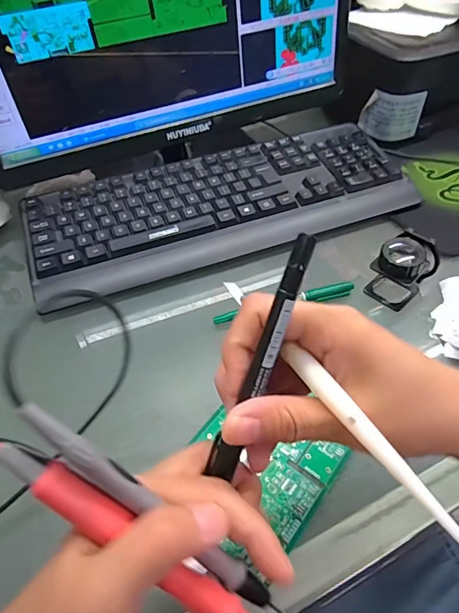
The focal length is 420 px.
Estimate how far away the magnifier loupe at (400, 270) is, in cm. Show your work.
Edge pixels: (423, 237), (382, 304)
Real span ~ 7.6 cm
Span in pixels = sqrt((423 - 382)**2 + (304 - 237)**2) = 79 px
Distance from the camera = focal length * real span / span in pixels = 420 * 7.6 / 79 = 40.4 cm
